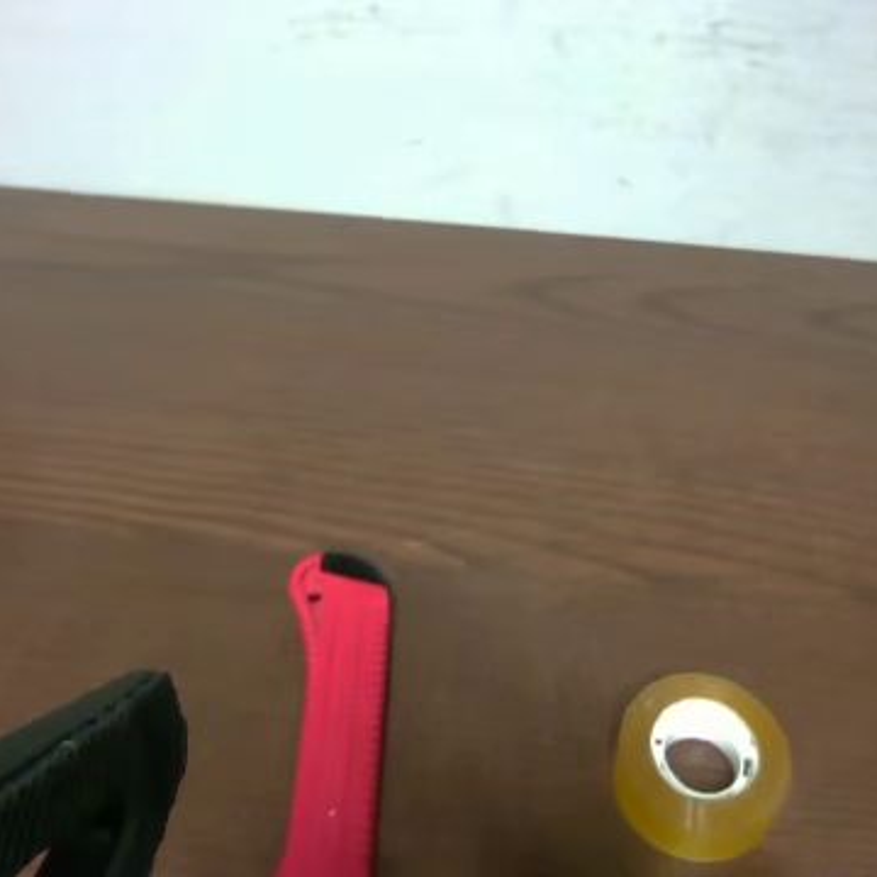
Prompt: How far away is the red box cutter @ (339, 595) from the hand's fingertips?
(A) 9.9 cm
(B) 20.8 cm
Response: (B)

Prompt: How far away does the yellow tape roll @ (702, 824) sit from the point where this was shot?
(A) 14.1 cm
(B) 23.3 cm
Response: (B)

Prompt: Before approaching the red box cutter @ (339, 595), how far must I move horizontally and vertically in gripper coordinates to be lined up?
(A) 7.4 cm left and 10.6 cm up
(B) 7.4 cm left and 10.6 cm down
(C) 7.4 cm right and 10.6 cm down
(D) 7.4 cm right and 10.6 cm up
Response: (B)

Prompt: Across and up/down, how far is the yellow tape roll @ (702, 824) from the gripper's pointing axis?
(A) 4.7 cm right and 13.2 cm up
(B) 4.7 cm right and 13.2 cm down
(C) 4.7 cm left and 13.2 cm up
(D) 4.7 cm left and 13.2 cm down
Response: (B)

